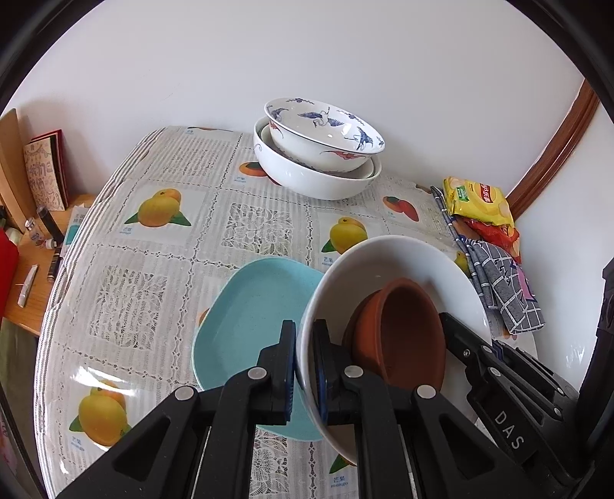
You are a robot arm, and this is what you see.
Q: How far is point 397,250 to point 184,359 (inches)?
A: Around 7.4 in.
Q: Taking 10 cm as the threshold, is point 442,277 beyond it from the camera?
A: yes
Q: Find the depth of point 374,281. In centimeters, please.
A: It's roughly 12.8 cm from the lens.
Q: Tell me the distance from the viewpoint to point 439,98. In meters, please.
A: 0.330 m or so.
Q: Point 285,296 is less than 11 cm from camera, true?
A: no
